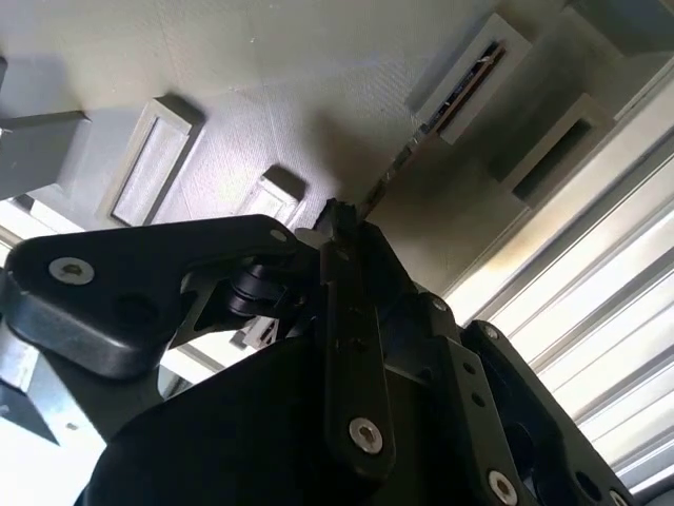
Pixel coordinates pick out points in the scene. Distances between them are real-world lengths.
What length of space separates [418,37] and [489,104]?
1.33 inches

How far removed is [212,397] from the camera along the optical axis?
0.07m

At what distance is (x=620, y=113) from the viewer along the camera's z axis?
0.487ft

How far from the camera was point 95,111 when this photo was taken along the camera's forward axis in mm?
160

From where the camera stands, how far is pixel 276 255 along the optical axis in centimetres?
10.3

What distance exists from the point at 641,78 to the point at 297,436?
0.16 metres

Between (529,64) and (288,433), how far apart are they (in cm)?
14.0

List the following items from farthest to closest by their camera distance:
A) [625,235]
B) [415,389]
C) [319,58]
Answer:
[625,235] → [319,58] → [415,389]

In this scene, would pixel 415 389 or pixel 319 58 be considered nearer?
pixel 415 389

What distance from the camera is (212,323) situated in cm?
10.0

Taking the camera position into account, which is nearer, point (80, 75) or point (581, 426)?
point (80, 75)

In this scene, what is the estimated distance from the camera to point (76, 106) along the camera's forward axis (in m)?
0.16

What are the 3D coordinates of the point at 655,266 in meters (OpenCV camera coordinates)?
(0.134, 0.006, 0.173)

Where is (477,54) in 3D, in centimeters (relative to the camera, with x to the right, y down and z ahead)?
(4.8, -6.7, 14.1)

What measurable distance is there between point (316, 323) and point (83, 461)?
0.154 feet

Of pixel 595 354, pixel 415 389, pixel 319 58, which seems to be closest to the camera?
pixel 415 389

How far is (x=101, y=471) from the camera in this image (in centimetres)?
5.0

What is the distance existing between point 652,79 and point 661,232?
0.201 feet

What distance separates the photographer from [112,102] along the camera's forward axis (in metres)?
0.16

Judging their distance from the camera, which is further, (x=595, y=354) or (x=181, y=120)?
(x=595, y=354)

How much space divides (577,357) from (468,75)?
139 mm

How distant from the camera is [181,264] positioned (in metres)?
0.08

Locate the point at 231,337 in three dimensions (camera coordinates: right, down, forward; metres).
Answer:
(-0.053, 0.043, 0.209)
